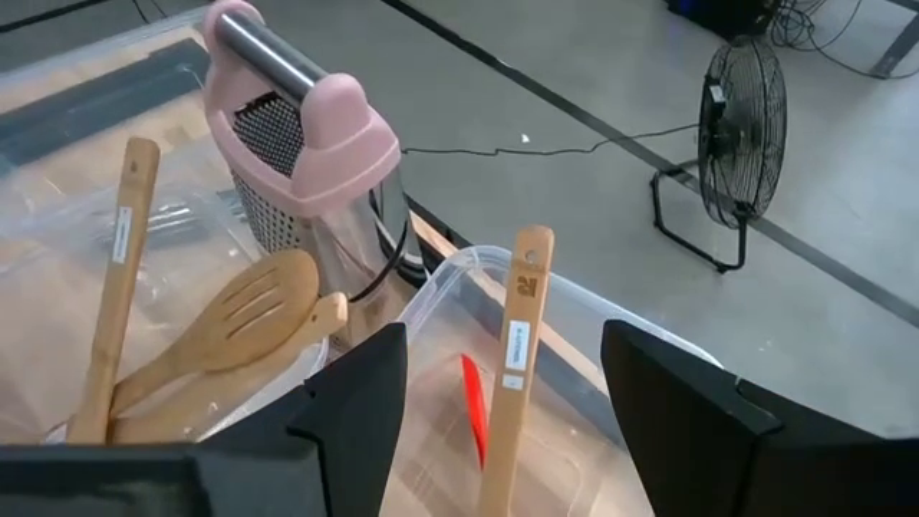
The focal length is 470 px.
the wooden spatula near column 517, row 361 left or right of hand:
right
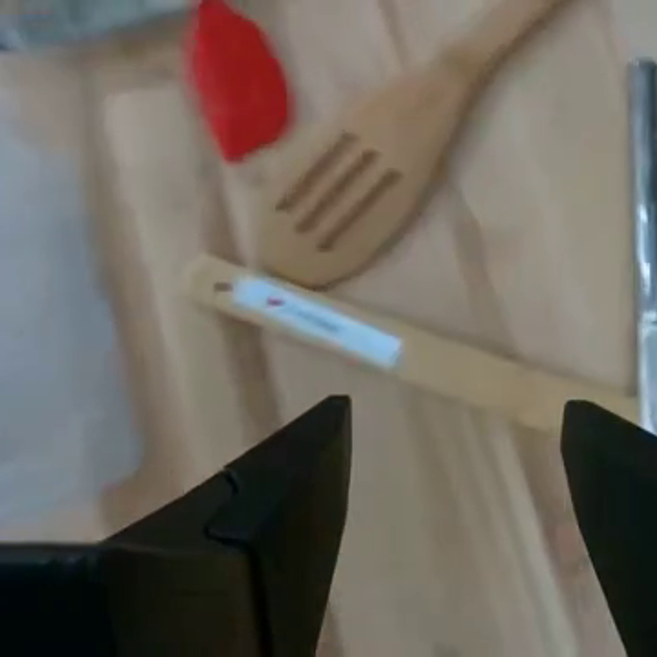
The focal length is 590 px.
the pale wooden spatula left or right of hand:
right
